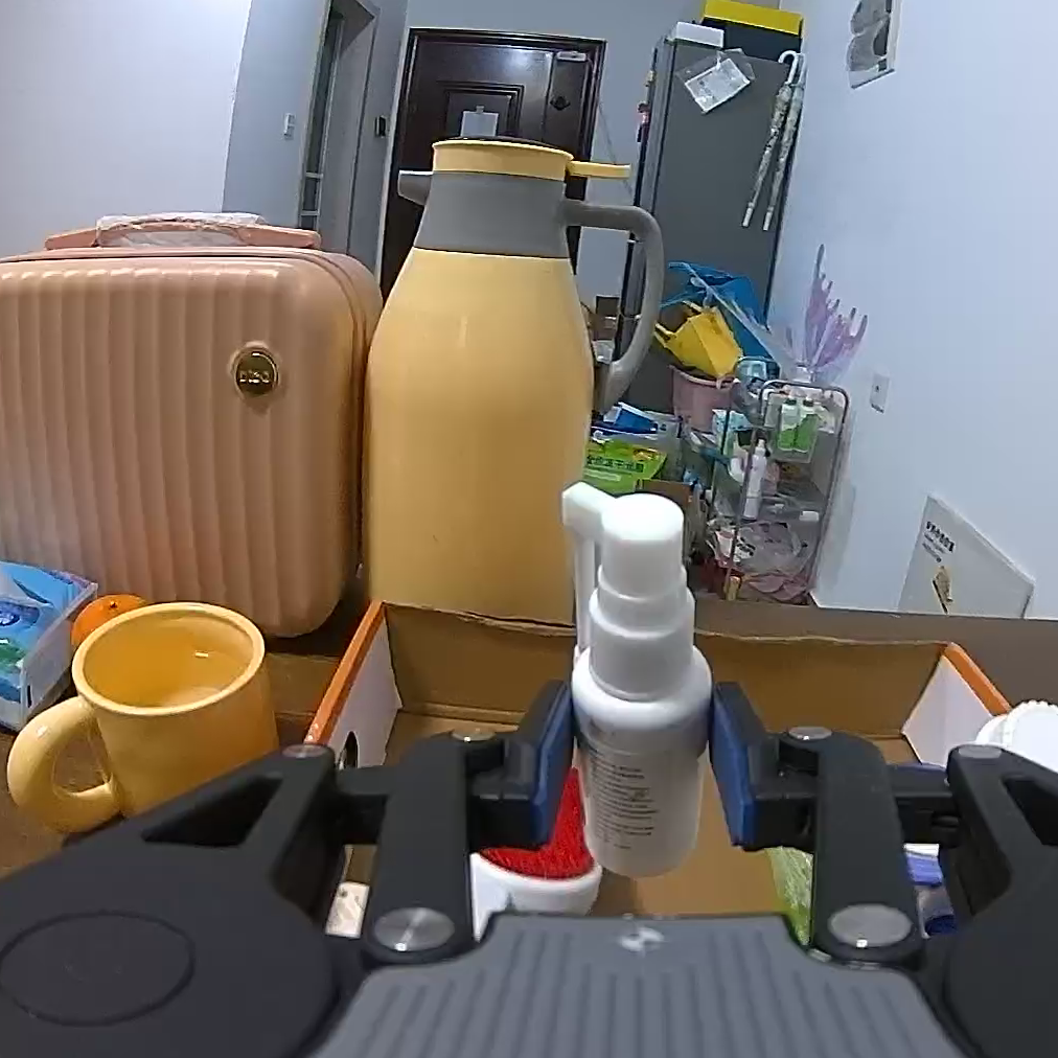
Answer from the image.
Question: I'm curious how wide the white spray bottle is. Measure in mm.
Answer: 25 millimetres

Question: need distance the yellow mug at (157,721) to the yellow thermos jug at (480,396)
Measure in mm.
Answer: 236 millimetres

Question: Which of the yellow mug and the pink case is at the front, depth-wise?
Answer: the yellow mug

Question: Find the depth of the open cardboard box. Measure in mm.
Answer: 413 millimetres

Question: From where the camera stands, is the yellow thermos jug or the white spray bottle closer?
Answer: the white spray bottle

